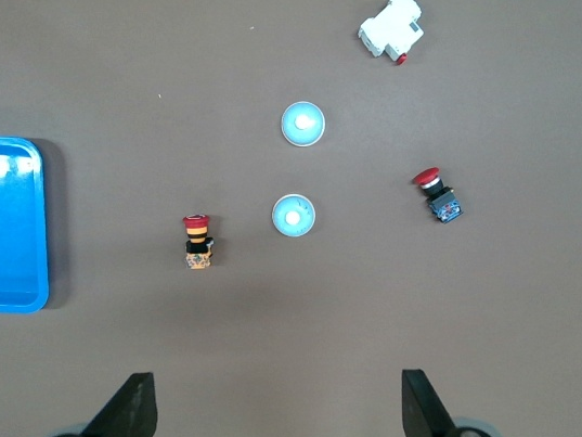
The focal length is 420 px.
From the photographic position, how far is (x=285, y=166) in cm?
63.1

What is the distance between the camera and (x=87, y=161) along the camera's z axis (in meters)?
0.643

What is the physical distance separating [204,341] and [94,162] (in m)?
0.324

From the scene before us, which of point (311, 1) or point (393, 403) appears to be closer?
point (311, 1)

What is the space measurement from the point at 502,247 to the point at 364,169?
0.804ft

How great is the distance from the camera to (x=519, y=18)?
58.8cm

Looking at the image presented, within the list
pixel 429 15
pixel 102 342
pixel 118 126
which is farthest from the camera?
pixel 102 342

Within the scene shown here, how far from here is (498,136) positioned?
610 mm

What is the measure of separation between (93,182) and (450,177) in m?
0.540

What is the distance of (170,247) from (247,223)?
4.96 inches

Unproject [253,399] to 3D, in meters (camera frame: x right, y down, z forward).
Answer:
(-0.062, 0.297, 0.683)

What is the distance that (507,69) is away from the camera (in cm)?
59.8

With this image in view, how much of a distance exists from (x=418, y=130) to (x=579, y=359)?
45.1 cm

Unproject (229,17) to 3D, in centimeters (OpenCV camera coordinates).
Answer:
(-8.8, -28.8, 60.8)

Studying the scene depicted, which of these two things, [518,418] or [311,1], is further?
[518,418]

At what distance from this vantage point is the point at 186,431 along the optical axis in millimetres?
695

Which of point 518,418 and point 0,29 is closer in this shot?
point 0,29

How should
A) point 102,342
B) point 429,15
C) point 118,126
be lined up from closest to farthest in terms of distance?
point 429,15, point 118,126, point 102,342

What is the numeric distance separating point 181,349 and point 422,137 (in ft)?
1.643

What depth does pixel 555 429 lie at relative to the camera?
0.664 metres

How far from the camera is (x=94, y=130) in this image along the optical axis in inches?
25.08

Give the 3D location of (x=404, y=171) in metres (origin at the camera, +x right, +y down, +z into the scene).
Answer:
(0.170, -0.070, 0.623)

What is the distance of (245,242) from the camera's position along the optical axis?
0.649 meters
